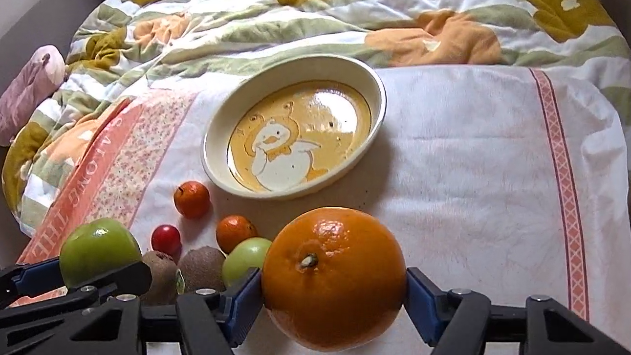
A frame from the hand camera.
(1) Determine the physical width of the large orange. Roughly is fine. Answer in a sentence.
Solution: The real-world width of the large orange is close to 5 centimetres.
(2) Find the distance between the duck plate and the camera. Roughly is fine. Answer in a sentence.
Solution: The estimated depth of the duck plate from the camera is 36 centimetres.
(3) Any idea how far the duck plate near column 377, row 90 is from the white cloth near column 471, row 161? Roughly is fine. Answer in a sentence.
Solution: The distance separating the duck plate and the white cloth is roughly 12 centimetres.
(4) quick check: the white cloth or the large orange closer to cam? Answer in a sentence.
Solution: Depth-wise, of the white cloth and the large orange, the nearer is the large orange.
